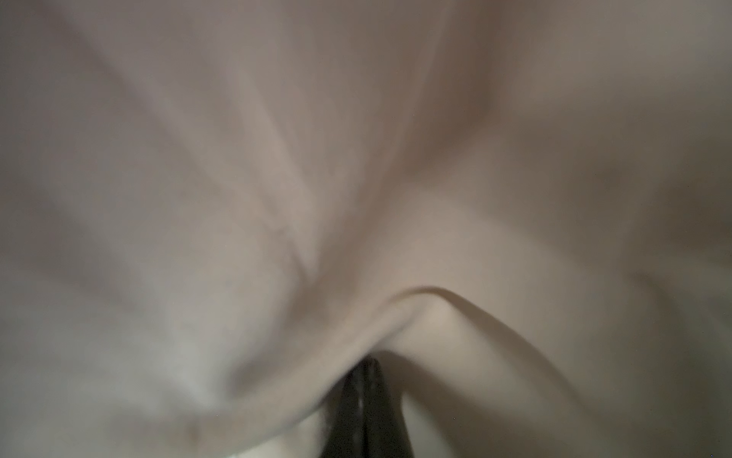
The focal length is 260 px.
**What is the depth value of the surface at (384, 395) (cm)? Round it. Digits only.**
7

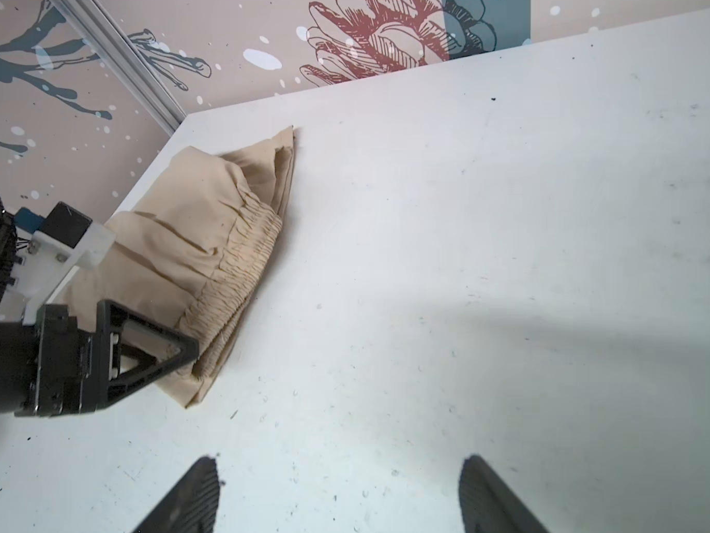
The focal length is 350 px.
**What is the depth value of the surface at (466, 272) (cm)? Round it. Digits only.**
26

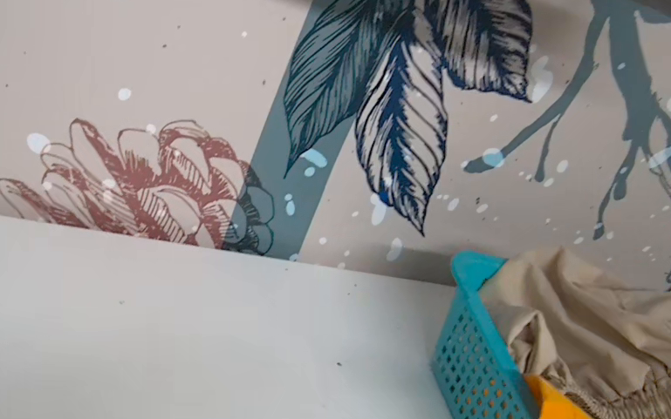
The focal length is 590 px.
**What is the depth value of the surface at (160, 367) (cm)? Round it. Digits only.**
44

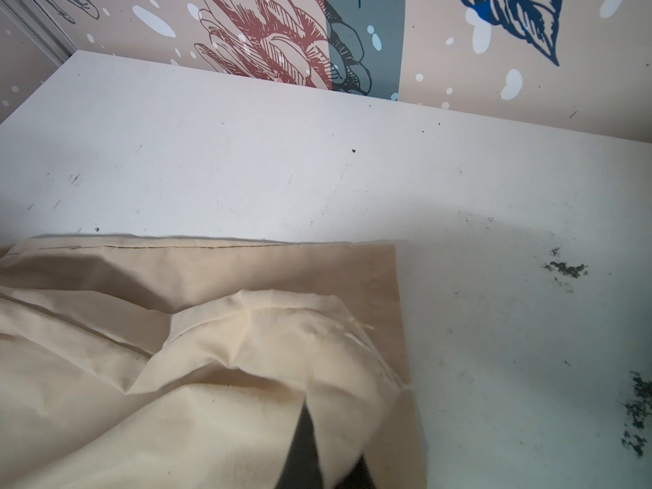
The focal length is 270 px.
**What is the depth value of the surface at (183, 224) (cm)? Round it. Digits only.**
29

